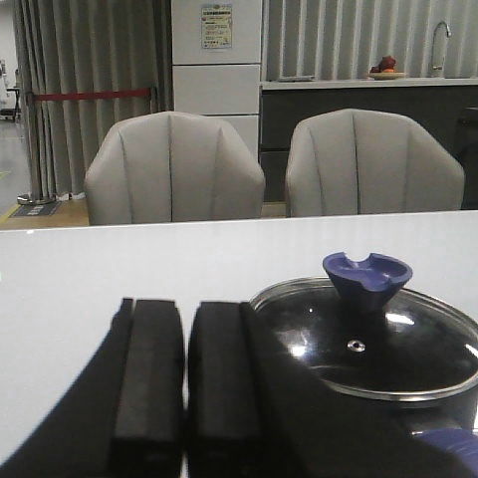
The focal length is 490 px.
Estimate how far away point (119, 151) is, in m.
1.325
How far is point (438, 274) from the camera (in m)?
0.685
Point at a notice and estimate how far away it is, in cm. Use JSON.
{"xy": [217, 25], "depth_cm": 302.0}
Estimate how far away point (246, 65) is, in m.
3.055
